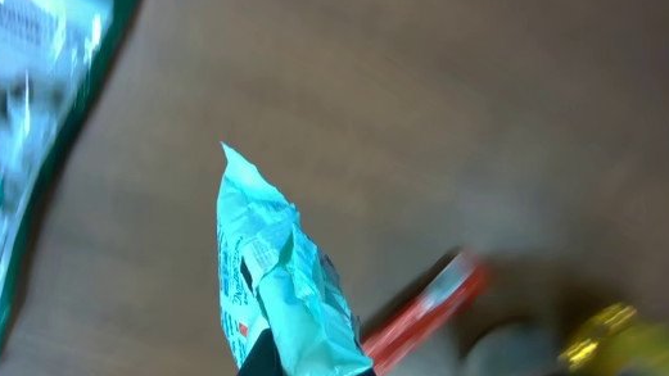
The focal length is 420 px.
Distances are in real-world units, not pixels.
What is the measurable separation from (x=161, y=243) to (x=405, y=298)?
6.73 inches

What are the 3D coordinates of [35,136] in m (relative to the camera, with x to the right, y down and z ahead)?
(-0.172, -0.030, 0.228)

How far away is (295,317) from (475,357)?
10.64 inches

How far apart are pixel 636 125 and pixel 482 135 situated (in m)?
0.114

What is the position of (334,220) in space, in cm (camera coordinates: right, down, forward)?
(-0.1, 2.2, 27.9)

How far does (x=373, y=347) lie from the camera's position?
0.294 m

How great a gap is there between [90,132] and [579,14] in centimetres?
32.2

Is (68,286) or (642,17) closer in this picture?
(68,286)

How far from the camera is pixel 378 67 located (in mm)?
268

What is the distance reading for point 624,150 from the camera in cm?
30.5

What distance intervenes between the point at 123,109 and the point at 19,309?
148mm

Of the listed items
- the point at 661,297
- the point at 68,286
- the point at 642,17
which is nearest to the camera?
the point at 68,286

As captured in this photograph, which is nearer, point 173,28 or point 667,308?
point 173,28

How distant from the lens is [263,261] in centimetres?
9.0

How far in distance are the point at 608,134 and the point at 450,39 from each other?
0.133m

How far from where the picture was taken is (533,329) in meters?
0.316

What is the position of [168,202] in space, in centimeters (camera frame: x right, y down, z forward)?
(-10.6, 0.9, 25.9)

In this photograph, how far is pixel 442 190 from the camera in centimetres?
28.8

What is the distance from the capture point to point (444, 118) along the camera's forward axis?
0.280 m

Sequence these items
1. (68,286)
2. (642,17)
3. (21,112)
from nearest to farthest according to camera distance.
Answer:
(21,112)
(68,286)
(642,17)

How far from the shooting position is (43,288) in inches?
10.03

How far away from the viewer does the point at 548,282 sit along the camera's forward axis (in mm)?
313
